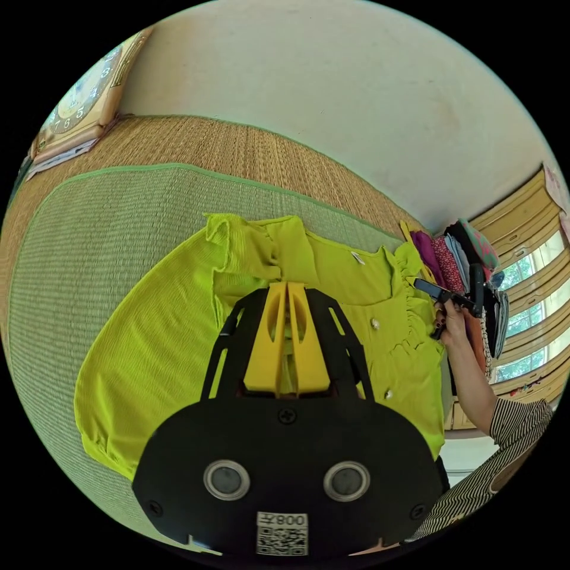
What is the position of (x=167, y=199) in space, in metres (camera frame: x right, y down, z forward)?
(-0.150, -0.115, 0.160)

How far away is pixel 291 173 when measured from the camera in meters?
0.311

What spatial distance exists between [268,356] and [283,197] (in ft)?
0.894

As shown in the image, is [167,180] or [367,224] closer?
[167,180]

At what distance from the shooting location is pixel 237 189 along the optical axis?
22.5 centimetres

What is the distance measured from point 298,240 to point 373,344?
0.205 meters

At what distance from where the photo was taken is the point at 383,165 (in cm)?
46.2

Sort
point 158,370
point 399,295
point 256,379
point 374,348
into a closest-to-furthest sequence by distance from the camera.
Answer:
point 256,379 → point 158,370 → point 374,348 → point 399,295

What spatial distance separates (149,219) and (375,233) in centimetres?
47.3

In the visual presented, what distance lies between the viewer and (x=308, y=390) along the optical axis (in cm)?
6.1

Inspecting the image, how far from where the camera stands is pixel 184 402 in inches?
4.54

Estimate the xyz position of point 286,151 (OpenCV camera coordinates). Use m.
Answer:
(-0.002, -0.354, 0.338)

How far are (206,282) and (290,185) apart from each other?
0.258 meters

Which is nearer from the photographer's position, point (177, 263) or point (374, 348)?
point (177, 263)

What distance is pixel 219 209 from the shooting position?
0.657ft

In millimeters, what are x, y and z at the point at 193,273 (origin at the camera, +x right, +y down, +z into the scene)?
(-94, -17, 152)

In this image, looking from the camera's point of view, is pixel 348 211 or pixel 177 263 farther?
pixel 348 211

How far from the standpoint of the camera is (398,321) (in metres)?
0.306

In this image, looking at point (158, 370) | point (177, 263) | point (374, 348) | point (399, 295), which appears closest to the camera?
point (158, 370)

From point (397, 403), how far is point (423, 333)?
0.205m

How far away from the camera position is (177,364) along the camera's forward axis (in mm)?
124

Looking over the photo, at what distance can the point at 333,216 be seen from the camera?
12.61 inches

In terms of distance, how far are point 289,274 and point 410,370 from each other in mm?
344
